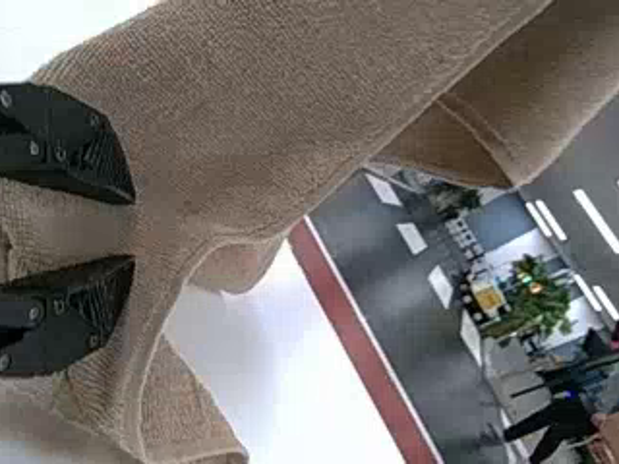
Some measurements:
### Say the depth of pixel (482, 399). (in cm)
515.2

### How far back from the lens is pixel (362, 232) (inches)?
179.7

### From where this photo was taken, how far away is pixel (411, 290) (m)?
5.022

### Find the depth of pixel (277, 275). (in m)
0.407

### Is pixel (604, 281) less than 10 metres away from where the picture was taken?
Yes.

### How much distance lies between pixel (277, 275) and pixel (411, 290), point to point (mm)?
4814

